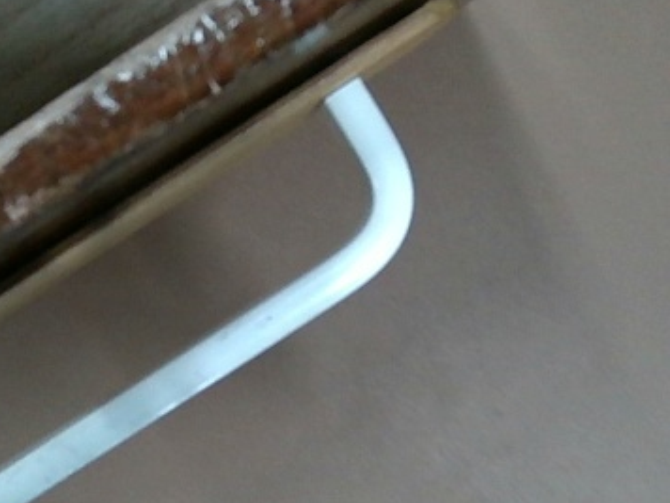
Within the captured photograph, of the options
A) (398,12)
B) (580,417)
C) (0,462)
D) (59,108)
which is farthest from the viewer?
(580,417)

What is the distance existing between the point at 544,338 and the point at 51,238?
21.2 centimetres

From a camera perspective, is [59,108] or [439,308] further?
[439,308]

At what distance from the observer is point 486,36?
0.286 meters

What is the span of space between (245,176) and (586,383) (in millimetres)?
152

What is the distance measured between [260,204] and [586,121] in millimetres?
127

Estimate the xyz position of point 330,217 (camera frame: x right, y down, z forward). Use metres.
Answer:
(-0.002, -0.013, 0.279)

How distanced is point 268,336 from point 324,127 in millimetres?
162

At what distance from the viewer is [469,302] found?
284 millimetres

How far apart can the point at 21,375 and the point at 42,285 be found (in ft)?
0.514

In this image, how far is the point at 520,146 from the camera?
11.30 inches

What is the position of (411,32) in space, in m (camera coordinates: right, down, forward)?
(0.014, -0.040, 0.138)

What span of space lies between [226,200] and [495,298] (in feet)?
0.357

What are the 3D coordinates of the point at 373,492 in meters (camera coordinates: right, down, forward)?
(0.014, 0.092, 0.278)

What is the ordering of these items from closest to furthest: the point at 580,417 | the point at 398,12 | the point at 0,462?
the point at 398,12
the point at 0,462
the point at 580,417

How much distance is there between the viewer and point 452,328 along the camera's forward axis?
283 millimetres

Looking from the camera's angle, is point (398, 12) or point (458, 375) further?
point (458, 375)

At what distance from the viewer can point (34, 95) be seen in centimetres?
15.6

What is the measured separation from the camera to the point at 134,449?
270 mm

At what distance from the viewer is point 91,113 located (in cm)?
10.2

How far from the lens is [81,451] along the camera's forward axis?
125 mm

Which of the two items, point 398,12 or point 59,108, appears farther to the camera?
point 398,12

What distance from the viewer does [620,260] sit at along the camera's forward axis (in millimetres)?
290
